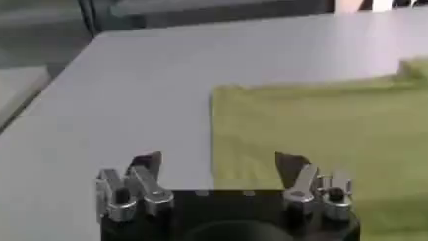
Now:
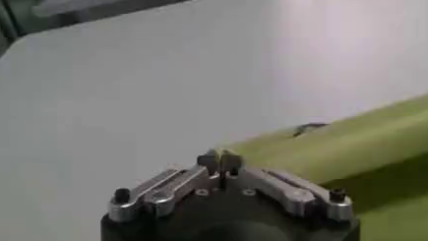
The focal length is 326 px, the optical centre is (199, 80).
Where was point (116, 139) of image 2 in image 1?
[162, 119]
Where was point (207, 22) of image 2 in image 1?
[247, 42]
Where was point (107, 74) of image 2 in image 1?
[163, 72]
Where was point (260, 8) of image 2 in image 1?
[294, 36]
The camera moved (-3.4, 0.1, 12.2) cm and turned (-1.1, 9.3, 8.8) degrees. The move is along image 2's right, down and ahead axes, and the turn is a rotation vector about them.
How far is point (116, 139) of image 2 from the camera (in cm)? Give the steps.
In image 1: (162, 119)
Lens distortion: small
Without the rotation = (162, 119) rotated by (1.1, -9.3, -8.8) degrees = (113, 123)
Parallax in y = 123 − 139 = -16 px
Pixels from centre = 123 − 80 = 43 px
Depth = (focal length × move down − pixels from centre × move ahead) ÷ parallax = (326 × 0.1 − 43 × 12.2) ÷ (-16) = (32.6 − 524.6) ÷ (-16) = -492 ÷ (-16) = 30.8 cm
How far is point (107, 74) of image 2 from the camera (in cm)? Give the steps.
In image 1: (163, 72)
Lens distortion: small
Without the rotation = (163, 72) rotated by (1.1, -9.3, -8.8) degrees = (107, 75)
Parallax in y = 75 − 74 = 1 px, too small to triangulate
Depth ≈ 43.1 cm
